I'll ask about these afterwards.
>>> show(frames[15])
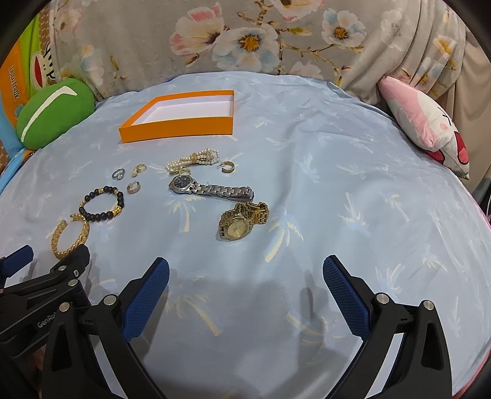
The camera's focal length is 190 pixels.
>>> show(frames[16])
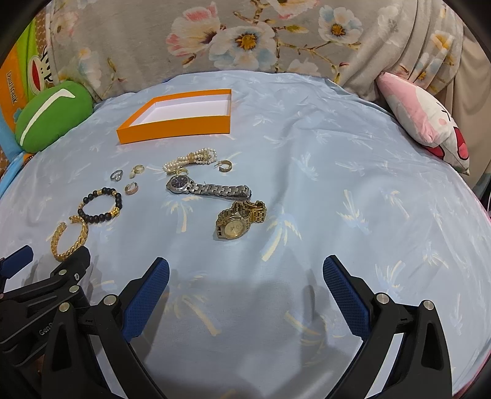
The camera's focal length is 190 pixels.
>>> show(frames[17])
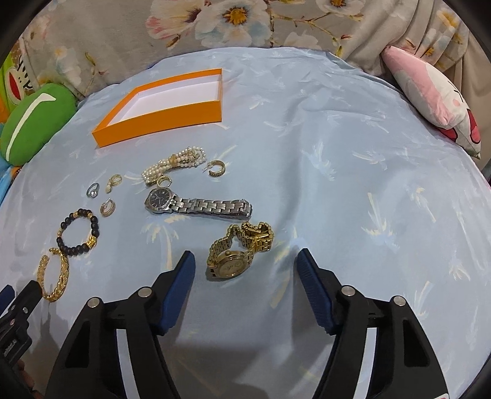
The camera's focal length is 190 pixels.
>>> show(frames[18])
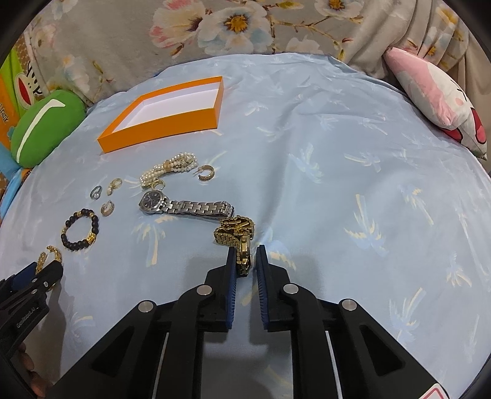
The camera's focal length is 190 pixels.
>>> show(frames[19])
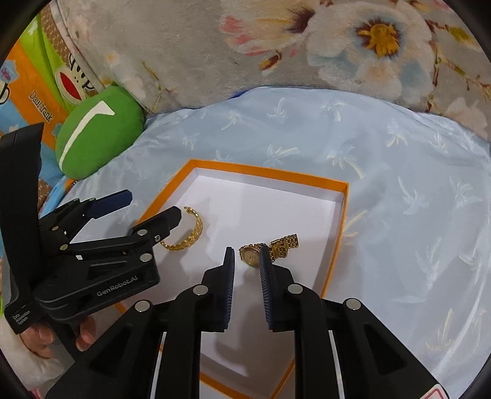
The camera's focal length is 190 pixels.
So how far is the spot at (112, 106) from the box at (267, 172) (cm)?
53.6 cm
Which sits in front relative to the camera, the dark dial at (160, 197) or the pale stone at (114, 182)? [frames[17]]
The dark dial
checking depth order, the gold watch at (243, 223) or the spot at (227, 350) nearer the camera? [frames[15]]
The spot at (227, 350)
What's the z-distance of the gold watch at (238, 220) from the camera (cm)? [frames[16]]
15.1 cm
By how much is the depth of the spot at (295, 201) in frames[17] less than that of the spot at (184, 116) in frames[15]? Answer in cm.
22.0 cm
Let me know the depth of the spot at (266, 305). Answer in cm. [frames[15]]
11.6 cm
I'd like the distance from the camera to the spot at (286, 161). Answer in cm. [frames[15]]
24.0 cm
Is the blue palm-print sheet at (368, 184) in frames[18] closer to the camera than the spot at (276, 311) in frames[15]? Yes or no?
No
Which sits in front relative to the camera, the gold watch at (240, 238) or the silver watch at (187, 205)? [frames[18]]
The gold watch
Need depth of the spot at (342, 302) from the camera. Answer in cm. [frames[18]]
6.5 cm
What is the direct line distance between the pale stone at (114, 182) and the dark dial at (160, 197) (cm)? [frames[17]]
7.8 cm
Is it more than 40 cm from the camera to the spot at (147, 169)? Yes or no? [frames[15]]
No
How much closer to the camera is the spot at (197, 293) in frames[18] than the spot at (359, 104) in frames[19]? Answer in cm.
15.2 cm
